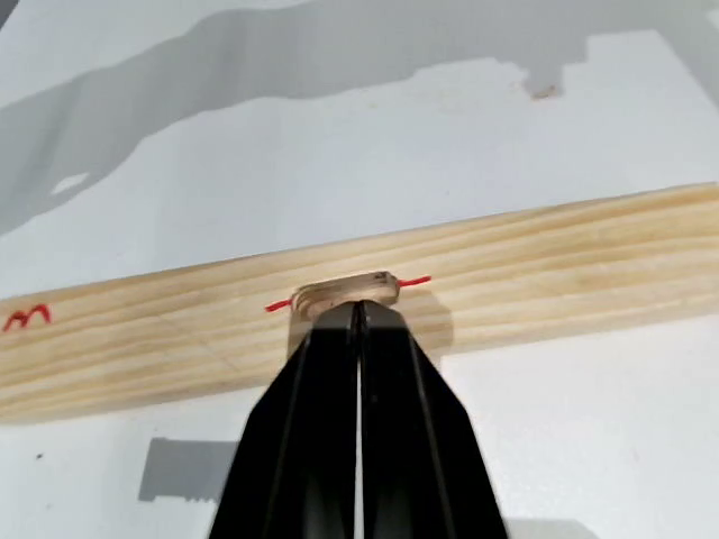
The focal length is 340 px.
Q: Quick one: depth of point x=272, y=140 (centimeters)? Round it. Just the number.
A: 18
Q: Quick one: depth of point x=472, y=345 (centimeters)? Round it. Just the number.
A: 12
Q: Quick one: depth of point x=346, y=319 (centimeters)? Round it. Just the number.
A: 9
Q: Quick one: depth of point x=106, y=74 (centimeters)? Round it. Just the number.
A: 22
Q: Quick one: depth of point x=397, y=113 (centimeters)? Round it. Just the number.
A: 18
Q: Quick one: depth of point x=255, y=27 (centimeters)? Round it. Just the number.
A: 22
